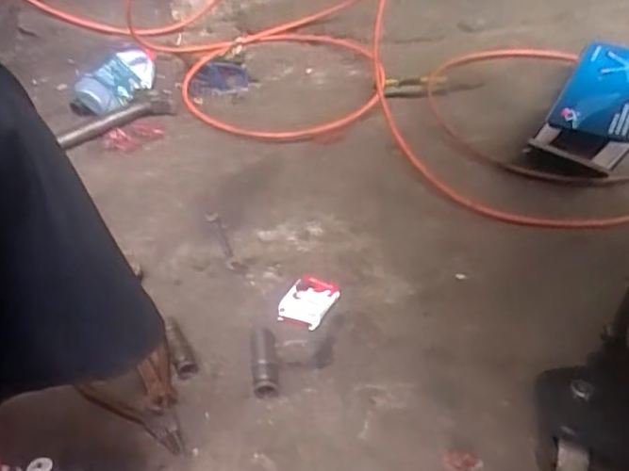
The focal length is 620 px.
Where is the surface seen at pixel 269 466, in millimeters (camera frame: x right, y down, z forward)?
(-42, 213, 575)

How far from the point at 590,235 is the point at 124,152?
0.734m

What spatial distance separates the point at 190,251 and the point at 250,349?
19.9 centimetres

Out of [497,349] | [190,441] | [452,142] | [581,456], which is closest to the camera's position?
[581,456]

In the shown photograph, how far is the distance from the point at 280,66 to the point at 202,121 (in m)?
0.245

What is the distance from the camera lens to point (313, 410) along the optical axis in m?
0.626

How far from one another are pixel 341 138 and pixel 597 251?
412 millimetres

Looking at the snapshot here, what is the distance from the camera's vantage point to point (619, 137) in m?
0.877

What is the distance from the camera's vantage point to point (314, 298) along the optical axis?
28.99 inches

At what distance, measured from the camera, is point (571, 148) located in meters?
0.917

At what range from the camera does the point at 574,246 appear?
0.810 m

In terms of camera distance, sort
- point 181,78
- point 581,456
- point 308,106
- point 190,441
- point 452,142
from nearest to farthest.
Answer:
1. point 581,456
2. point 190,441
3. point 452,142
4. point 308,106
5. point 181,78

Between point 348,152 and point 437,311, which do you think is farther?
point 348,152

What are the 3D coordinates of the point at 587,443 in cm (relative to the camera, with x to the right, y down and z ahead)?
(23.5, 17.9, 53.8)

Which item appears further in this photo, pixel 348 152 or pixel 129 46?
pixel 129 46

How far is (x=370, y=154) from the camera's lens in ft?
3.202

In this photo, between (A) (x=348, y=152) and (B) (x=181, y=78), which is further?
(B) (x=181, y=78)

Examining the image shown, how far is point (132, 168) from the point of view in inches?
40.25

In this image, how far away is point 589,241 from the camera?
2.685 ft

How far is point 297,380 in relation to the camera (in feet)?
2.144

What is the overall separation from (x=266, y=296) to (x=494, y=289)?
10.81 inches

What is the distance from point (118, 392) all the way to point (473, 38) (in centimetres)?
99.7

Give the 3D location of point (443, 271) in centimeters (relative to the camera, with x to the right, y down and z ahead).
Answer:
(16.0, 4.5, 77.1)
